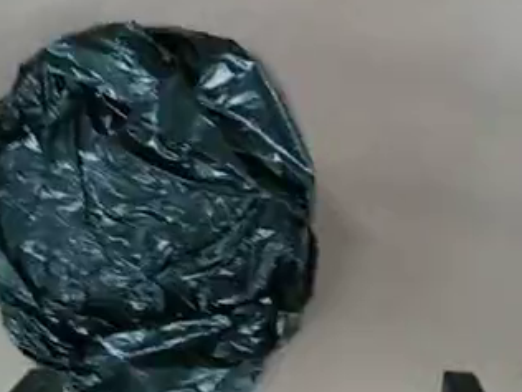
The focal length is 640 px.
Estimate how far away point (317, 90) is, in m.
0.575
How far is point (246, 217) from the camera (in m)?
0.603
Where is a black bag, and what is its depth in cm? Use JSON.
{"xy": [131, 196], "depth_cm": 60.0}
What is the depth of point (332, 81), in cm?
57.4
